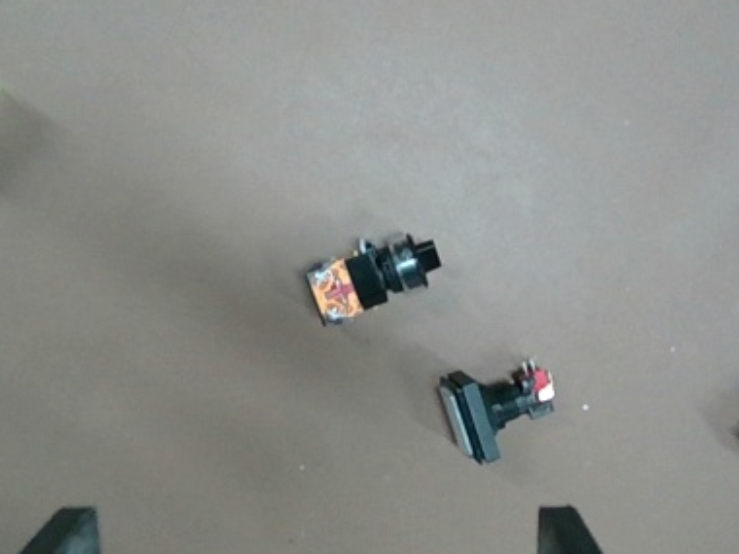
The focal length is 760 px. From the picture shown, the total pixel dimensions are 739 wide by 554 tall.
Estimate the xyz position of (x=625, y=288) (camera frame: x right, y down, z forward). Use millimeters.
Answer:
(159, 7, 468)

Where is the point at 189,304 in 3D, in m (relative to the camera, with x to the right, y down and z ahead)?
(-0.110, 0.017, 0.461)

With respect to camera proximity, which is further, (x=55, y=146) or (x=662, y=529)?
(x=662, y=529)

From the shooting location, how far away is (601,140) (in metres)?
0.457

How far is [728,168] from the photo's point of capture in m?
0.462

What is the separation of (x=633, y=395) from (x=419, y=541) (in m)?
0.165

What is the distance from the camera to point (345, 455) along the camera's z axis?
0.476 meters

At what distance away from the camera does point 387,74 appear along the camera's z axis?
449mm

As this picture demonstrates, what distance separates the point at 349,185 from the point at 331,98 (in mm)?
53

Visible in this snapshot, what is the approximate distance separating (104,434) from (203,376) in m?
0.073

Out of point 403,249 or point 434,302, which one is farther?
point 434,302

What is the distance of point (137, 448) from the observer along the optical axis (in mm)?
471

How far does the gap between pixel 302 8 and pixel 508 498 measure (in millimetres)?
329

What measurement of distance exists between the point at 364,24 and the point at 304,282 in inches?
6.27

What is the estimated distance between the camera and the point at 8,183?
45.0cm

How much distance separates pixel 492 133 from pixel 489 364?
143mm

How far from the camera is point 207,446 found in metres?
0.472

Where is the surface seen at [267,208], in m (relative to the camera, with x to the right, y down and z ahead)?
(-0.062, -0.041, 0.456)

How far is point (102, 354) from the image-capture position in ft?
1.522

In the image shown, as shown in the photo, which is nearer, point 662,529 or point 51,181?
point 51,181

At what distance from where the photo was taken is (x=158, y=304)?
46.1 cm
